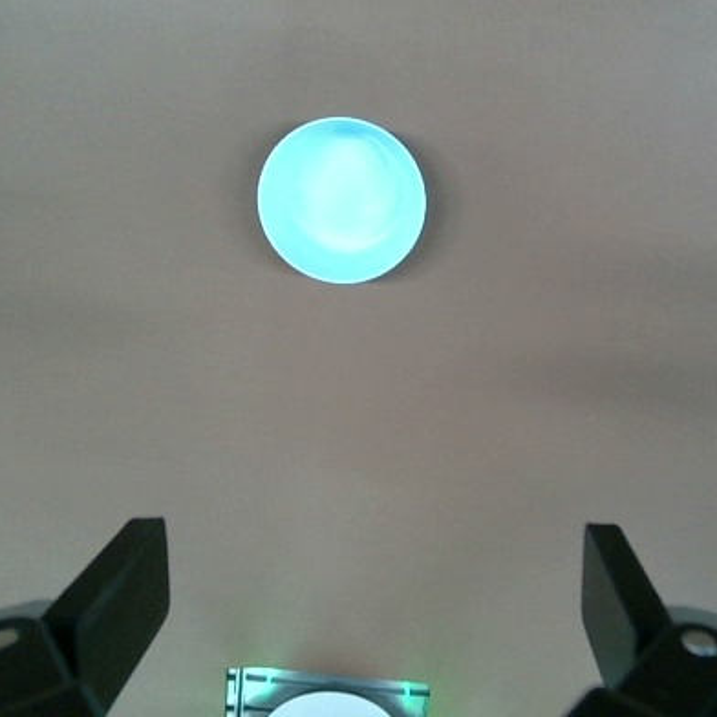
Should the TCP slide left or right to align with the blue bowl at column 341, row 185?
Left
How far is the blue bowl at column 341, row 185 beyond where the jaws currently end, along the gripper axis?
39.0 cm
